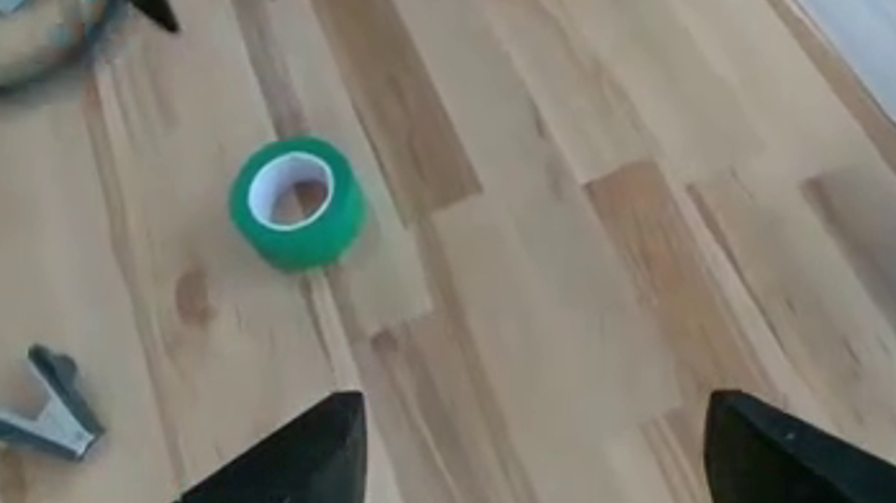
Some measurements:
Prompt: Which way should I slide the crop box to centre the green roll, left or right?
1: right
2: left
Response: 2

Prompt: If you stood in front of the camera looking at it, would the green roll be on your right?
1: no
2: yes
Response: 2

